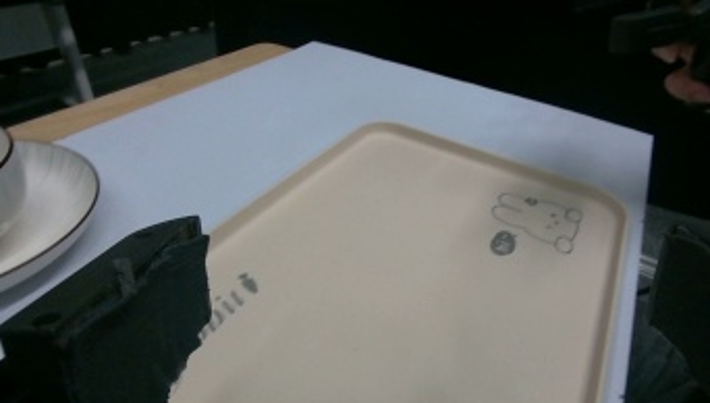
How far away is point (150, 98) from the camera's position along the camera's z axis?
0.567m

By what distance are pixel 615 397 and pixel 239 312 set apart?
22.4 cm

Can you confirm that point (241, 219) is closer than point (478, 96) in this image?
Yes

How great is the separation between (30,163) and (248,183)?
162 millimetres

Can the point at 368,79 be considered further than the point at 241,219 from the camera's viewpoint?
Yes

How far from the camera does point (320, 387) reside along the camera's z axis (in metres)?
0.240

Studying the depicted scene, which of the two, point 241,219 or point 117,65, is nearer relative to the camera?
point 241,219

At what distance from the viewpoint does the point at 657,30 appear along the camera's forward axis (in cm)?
28.4

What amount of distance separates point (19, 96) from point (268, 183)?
1919mm

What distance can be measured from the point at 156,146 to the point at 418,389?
33.2 cm

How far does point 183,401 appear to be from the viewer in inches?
9.07

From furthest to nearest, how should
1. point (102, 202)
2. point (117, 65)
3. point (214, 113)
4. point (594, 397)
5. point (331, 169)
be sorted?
point (117, 65)
point (214, 113)
point (331, 169)
point (102, 202)
point (594, 397)

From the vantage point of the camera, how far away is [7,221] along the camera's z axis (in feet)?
0.942

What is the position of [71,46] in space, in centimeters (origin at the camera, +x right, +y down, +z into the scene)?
(-99.1, -54.2, 166.7)

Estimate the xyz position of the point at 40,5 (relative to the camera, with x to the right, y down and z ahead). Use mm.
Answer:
(-1045, -654, 1598)

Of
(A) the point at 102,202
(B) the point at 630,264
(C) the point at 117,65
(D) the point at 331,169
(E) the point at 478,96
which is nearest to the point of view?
(B) the point at 630,264

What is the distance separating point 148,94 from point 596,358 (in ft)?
1.837

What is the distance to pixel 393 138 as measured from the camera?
1.562 feet

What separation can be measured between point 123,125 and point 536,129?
17.61 inches

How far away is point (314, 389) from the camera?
0.784 feet

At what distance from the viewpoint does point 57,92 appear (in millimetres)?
1890

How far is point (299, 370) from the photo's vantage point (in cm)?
24.8

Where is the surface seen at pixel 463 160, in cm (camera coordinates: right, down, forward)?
(11.0, -4.0, 44.8)
